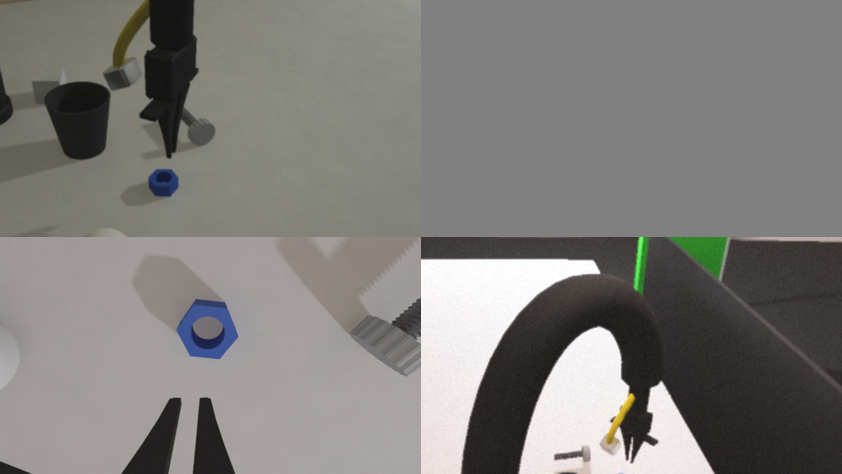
From the camera, how far is the surface at (229,248)? Tell me briefly.
121mm or so.

I'd like the distance from the camera to the nut at pixel (207,345). Answer in a sentence.
It's 135mm away.

Quick one: depth of the surface at (130,296)? Tell me briefly.
Roughly 132mm.

Using depth, how far is the nut at pixel (207,345) from the surface at (135,372)? Tell me briefly.
60mm or so.

What depth does the camera see the surface at (85,421) at? Tell me briefly.
Somewhere near 176mm.

